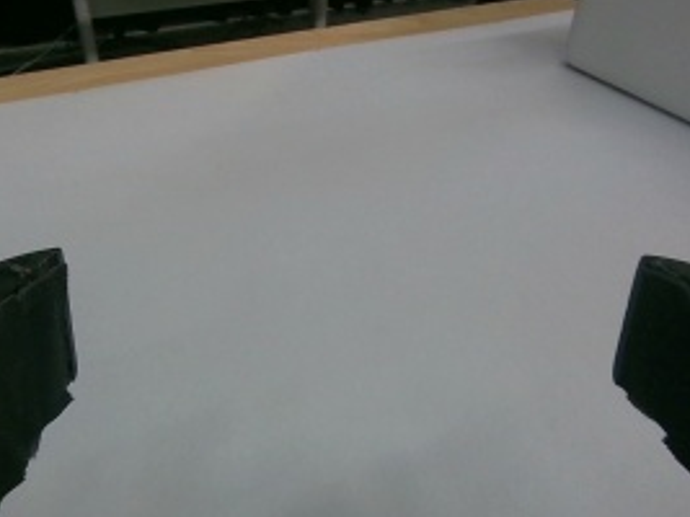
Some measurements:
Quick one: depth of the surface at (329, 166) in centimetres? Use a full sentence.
Measured from the camera, the surface at (329, 166) is 33 cm away.
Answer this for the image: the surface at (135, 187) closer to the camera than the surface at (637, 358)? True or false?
false
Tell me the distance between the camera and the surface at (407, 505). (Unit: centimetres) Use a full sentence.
The z-distance from the camera to the surface at (407, 505) is 19 cm.
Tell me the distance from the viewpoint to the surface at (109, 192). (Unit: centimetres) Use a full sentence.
Along the camera's viewing axis, the surface at (109, 192) is 30 cm out.
